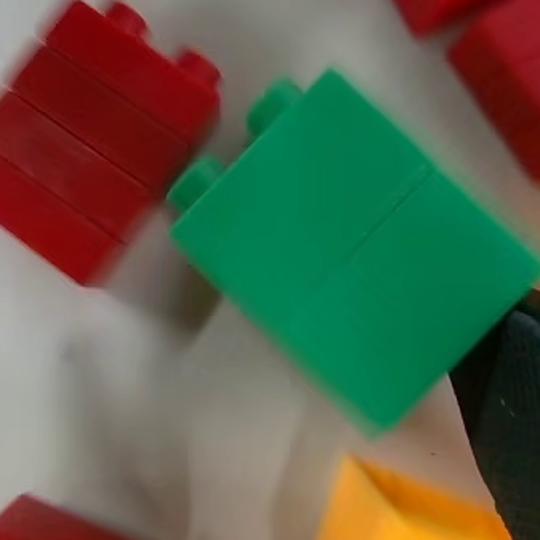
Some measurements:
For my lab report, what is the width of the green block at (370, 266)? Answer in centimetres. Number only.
3.8
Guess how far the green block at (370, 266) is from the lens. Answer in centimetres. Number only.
8.1
